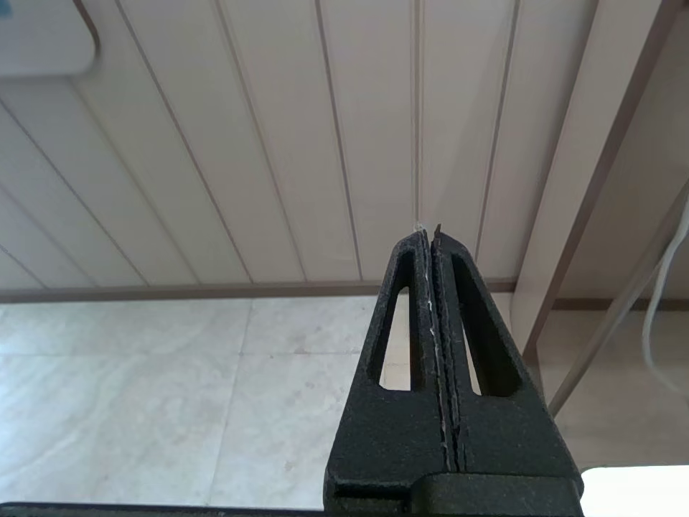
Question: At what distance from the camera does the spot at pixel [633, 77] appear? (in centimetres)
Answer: Roughly 40.1 cm.

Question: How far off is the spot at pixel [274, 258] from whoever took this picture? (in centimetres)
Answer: About 92.6 cm from the camera.

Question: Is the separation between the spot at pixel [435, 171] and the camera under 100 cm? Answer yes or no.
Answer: Yes.

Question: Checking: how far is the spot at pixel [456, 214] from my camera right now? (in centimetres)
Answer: Looks like 80.4 cm.

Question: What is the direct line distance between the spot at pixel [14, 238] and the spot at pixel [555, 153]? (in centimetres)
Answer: roughly 97.6 cm

